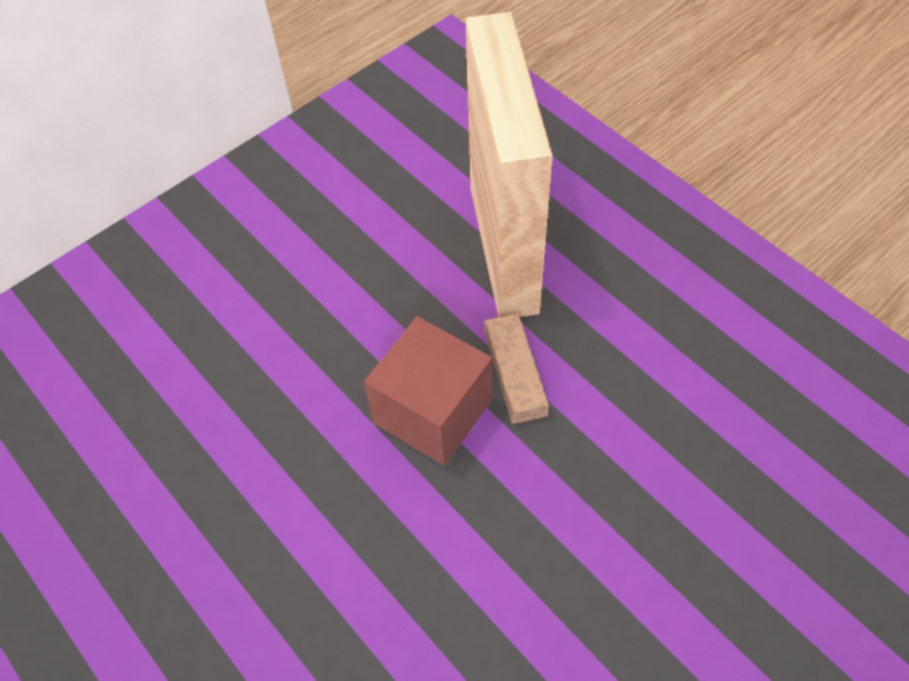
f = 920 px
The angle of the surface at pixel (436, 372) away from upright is 90°.
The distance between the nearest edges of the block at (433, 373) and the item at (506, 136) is 4.2 cm.
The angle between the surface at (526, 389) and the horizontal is 0°.
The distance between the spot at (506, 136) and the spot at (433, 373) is 10.9 cm.
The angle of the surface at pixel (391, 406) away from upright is 1°.
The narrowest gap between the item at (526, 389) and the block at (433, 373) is 0.6 cm.
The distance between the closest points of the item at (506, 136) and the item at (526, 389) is 0.5 cm.
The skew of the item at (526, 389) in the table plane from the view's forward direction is 10°.
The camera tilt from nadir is 32°.
